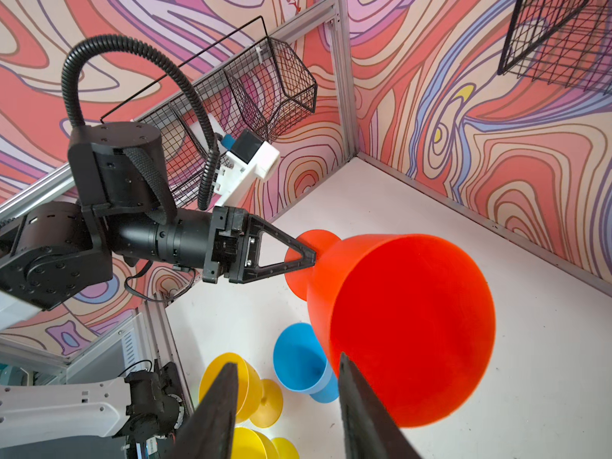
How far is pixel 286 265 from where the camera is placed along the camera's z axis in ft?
0.868

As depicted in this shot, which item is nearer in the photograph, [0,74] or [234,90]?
[0,74]

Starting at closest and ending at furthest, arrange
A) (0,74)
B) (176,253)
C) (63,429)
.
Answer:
(176,253) → (63,429) → (0,74)

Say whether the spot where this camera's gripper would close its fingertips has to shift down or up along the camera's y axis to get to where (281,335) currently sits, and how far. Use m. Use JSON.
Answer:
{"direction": "down", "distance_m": 0.101}

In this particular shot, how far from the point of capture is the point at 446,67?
20.22 inches

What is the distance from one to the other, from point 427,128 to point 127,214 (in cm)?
62.8

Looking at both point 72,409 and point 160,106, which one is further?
point 160,106

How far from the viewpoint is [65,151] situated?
1.418 feet

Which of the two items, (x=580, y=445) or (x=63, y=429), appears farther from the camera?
(x=580, y=445)

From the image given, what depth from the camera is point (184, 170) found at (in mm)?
570

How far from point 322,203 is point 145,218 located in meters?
0.557

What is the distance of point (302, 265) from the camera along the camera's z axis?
270 millimetres

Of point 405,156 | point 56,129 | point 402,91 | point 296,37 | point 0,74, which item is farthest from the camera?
point 405,156

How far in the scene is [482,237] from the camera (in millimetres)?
587

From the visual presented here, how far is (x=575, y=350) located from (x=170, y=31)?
0.840 meters

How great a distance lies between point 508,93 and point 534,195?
188mm

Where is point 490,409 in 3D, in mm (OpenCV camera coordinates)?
(280, 258, 422)

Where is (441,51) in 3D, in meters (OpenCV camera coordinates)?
(0.250, -0.310, 0.505)

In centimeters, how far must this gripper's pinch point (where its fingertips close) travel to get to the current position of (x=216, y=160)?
18.0

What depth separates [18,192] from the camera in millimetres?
418

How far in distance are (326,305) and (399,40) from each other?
614 millimetres

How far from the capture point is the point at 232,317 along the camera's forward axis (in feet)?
1.989

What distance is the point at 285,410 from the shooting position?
0.474m

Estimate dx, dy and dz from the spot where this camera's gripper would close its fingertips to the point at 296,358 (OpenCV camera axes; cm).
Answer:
(-0.8, 15.0, 33.4)

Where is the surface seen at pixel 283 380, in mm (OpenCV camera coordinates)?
(-34, 200, 361)

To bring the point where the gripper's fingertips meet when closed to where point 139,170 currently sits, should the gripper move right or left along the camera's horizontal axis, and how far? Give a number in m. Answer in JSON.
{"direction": "left", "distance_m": 0.126}

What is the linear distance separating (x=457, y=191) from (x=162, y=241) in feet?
2.162
